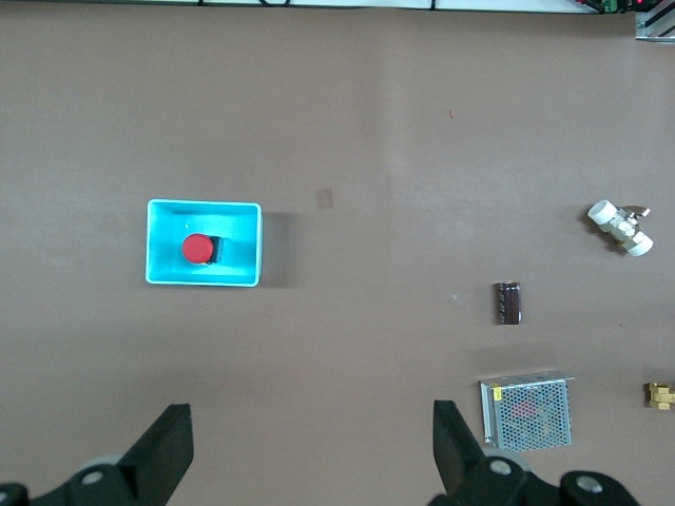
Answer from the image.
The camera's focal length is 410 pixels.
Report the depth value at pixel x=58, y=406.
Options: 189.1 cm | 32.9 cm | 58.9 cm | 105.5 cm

58.9 cm

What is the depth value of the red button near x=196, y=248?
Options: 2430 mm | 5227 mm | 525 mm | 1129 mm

525 mm

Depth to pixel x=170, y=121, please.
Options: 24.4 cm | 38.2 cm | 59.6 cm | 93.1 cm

59.6 cm

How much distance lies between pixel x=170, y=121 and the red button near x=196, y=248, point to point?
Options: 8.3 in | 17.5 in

8.3 in

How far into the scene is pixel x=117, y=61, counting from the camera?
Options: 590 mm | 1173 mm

590 mm

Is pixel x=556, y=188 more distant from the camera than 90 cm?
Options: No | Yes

No

